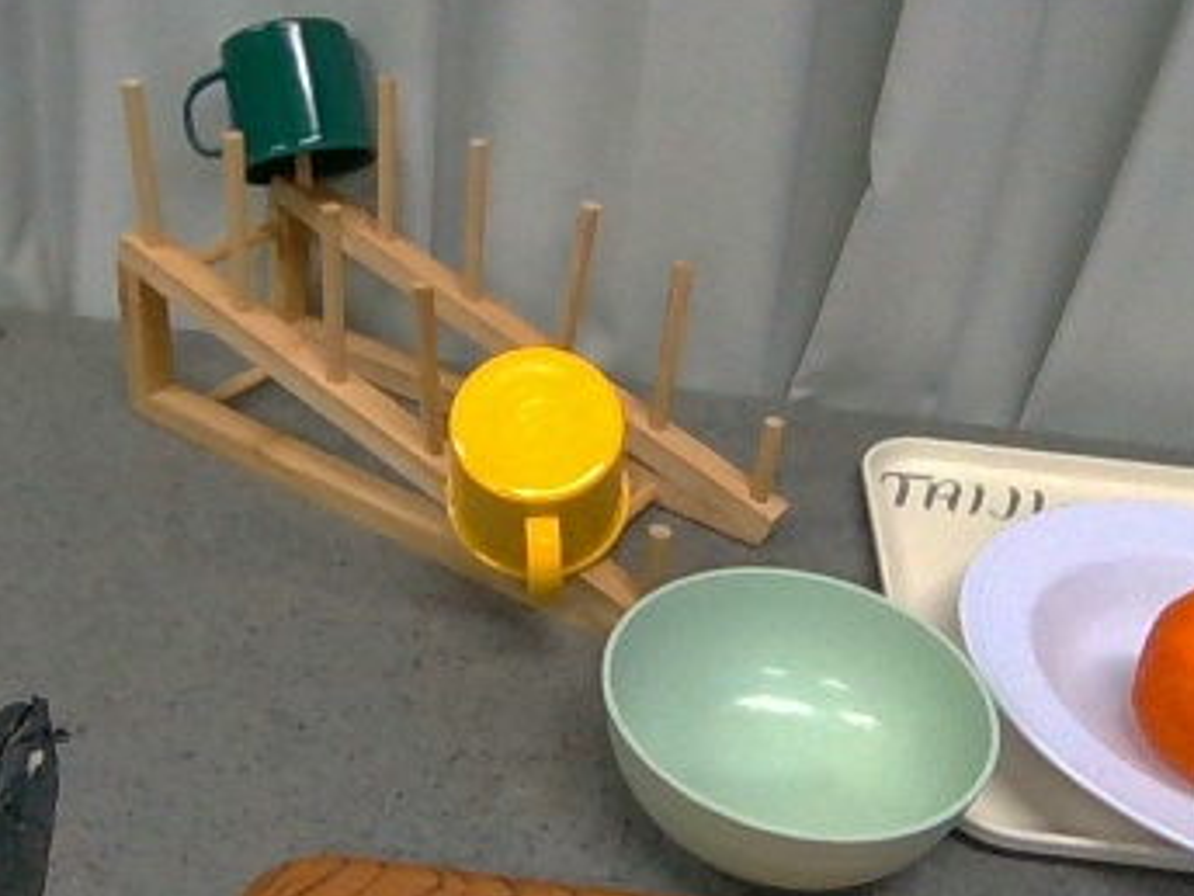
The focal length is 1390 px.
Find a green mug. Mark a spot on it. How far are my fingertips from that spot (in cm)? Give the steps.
Where the fingertips would meet: at (632, 755), depth: about 10.2 cm
Green mug: at (289, 74), depth: about 69.2 cm
Forward = object depth - fingertip depth = 69.2 - 10.2 = 59.0 cm
Right of the fingertips: about -11.1 cm
Down from the fingertips: about -23.3 cm
Total distance = sqrt(forward^2 + right^2 + down^2) = sqrt(59.0^2 + (-11.1)^2 + (-23.3)^2) = 64.4 cm
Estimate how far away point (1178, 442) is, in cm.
75.2
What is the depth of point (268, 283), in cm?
75.4
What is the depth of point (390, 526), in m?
0.643
